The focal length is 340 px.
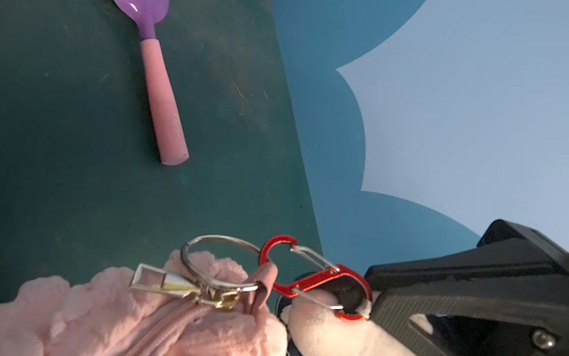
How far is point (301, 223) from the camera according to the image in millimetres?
555

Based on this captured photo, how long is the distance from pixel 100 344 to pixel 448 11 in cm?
61.5

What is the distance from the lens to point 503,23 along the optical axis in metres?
0.539

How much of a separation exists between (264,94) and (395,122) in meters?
0.238

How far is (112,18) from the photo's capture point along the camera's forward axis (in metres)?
0.274

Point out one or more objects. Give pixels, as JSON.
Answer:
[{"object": "silver ring", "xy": [224, 239]}]

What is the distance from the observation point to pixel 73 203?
21.5 cm

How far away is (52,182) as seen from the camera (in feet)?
0.671

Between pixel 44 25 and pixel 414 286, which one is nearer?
pixel 414 286

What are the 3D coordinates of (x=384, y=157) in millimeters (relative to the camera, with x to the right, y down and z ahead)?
(168, -29, 620)

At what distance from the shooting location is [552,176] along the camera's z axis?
0.536m

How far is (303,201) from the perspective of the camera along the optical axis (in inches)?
22.69

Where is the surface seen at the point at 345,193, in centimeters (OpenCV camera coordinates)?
(10.9, 3.2, 65.4)

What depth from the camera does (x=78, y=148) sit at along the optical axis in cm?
22.5

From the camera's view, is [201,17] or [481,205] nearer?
[201,17]

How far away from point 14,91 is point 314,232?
47.3cm

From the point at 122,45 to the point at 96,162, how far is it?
0.101 meters

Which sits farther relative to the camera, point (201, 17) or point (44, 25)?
point (201, 17)
